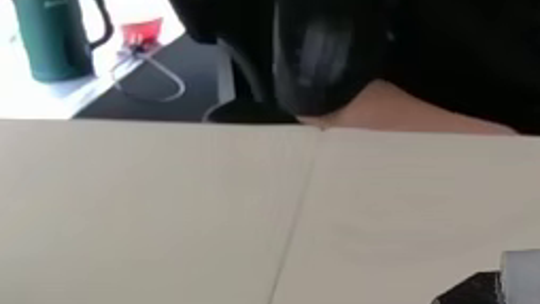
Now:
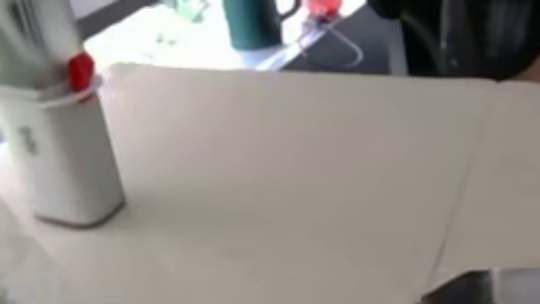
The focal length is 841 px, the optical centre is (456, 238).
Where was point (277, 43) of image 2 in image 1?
[87, 74]
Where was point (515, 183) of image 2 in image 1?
[342, 251]
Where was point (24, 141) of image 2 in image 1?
out of view
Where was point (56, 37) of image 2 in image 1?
out of view
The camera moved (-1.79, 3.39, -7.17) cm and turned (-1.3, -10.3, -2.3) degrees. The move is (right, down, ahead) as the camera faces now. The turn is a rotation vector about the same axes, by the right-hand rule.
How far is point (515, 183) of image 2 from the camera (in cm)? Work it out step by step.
Same point in image 1: (342, 251)
Lens distortion: small
Without the rotation = (342, 251) rotated by (1.3, 10.3, 2.3) degrees = (494, 230)
Disparity in y = 230 - 183 = 47 px
Pixels from centre = 230 - 238 = -8 px
Depth = (focal length * move down - pixels from centre * move ahead) / disparity = (841 * 3.39 - (-8) * (-7.17)) / 47 = (2850.99 - 57.36) / 47 = 2793.63 / 47 = 59.4 cm
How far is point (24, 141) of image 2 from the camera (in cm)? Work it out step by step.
Same point in image 1: out of view, so can't triangulate
Estimated depth: about 51.9 cm
